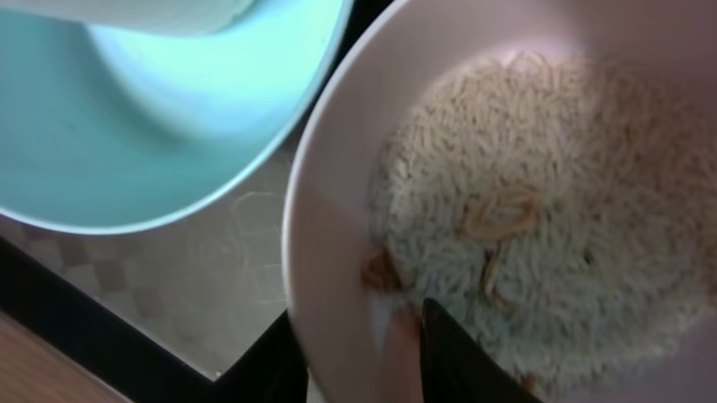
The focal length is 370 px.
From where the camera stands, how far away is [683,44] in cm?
8.6

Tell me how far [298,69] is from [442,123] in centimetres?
4.8

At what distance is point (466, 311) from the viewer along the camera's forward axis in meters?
0.101

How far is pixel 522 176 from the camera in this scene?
0.320ft

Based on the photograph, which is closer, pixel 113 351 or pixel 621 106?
pixel 621 106

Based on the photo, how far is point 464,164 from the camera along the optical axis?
98 mm

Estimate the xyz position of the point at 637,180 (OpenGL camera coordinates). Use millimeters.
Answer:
(73, 5, -95)

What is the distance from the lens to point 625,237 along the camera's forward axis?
0.096m

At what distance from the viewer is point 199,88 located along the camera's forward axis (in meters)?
0.119

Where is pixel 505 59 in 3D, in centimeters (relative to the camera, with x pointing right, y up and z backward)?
(3.8, 3.7, -9.5)

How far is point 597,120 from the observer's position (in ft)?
0.310

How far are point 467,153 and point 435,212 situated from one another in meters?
0.018

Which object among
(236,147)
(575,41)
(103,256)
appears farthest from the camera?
(103,256)

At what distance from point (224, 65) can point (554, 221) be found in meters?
0.109

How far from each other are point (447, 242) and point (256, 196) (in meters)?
0.064

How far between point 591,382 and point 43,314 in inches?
7.54

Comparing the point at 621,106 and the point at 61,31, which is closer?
the point at 621,106

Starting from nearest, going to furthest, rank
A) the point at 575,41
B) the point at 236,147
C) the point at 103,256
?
the point at 575,41 → the point at 236,147 → the point at 103,256

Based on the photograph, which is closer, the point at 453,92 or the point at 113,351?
the point at 453,92

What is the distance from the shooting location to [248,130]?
116 millimetres

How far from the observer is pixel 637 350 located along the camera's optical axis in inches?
3.82

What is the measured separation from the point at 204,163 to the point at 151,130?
0.028 m

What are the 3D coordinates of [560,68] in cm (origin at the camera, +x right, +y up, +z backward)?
(5.2, 3.4, -9.4)
